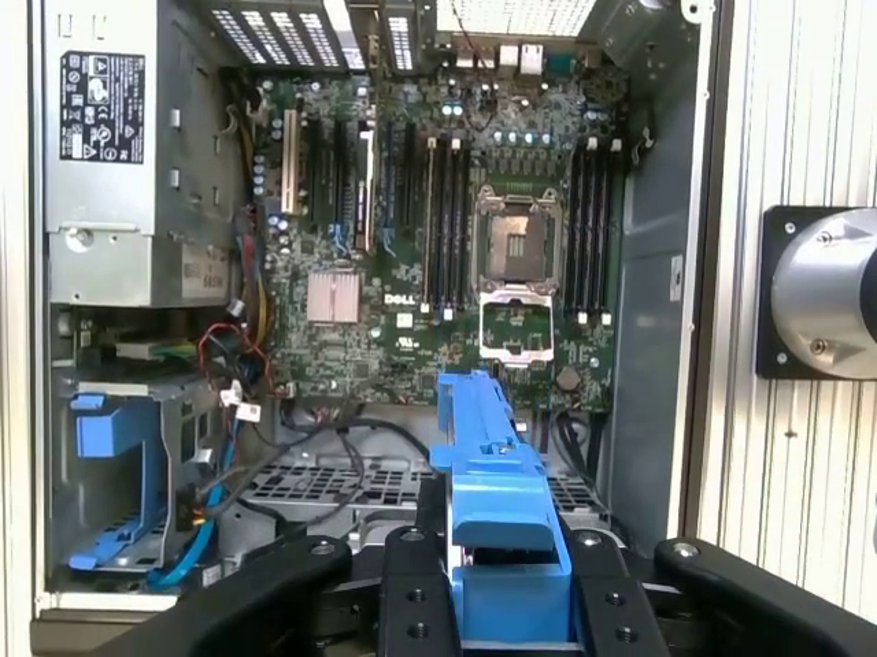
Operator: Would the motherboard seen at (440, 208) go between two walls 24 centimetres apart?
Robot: no
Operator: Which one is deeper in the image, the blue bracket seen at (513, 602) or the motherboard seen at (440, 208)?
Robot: the motherboard
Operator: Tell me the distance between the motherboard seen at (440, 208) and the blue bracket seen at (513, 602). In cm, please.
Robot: roughly 41.0 centimetres
